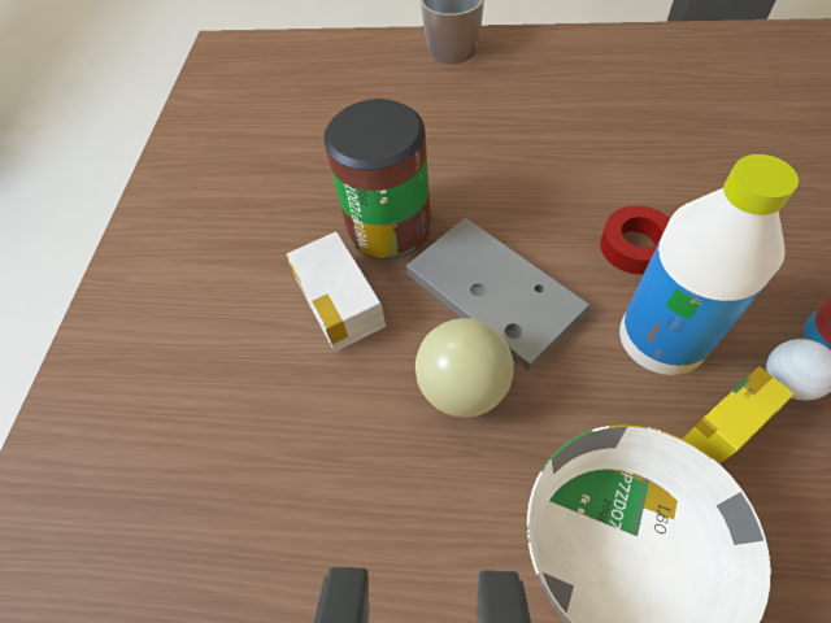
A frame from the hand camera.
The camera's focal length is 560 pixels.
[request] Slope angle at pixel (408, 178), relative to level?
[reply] 90°
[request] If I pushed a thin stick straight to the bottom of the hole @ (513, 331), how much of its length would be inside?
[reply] 0.4 in
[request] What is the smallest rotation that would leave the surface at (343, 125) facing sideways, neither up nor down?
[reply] 90°
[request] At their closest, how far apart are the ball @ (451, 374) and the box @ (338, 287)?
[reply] 1.8 in
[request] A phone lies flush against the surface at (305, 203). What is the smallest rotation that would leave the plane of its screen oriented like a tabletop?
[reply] 0°
